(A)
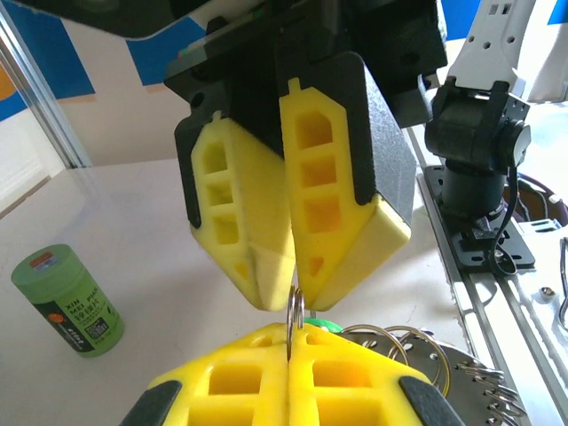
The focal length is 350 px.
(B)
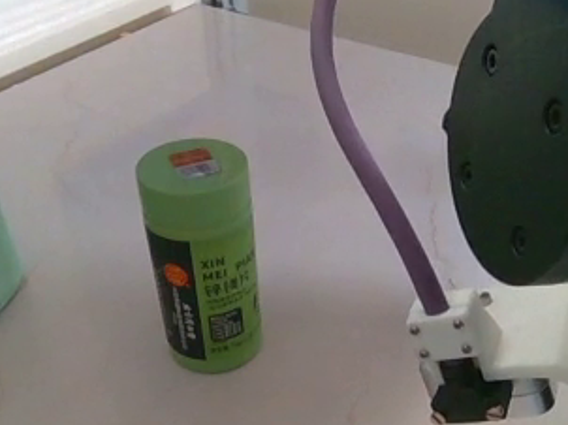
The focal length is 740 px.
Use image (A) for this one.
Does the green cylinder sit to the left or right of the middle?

Left.

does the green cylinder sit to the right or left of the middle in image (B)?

Left.

